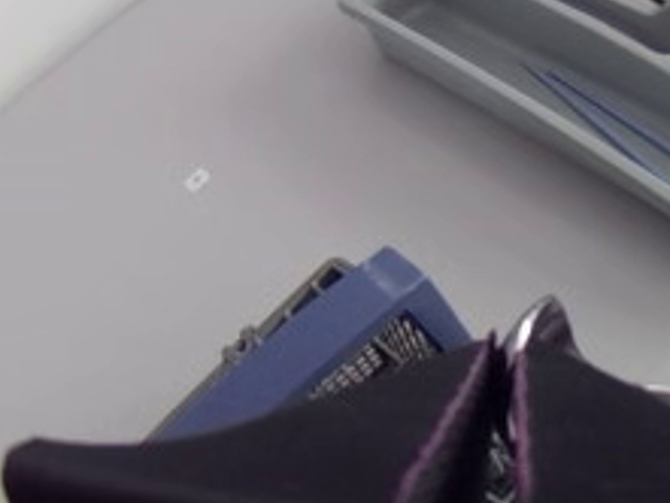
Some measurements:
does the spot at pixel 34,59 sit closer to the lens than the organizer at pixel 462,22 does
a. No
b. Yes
a. No
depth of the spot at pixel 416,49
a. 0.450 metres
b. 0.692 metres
a. 0.450 metres
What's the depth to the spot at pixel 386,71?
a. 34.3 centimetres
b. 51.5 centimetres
b. 51.5 centimetres
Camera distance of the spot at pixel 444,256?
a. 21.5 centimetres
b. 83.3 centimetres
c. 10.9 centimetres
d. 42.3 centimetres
d. 42.3 centimetres
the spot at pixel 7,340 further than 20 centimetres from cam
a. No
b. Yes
b. Yes
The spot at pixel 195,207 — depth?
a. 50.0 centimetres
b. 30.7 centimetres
a. 50.0 centimetres
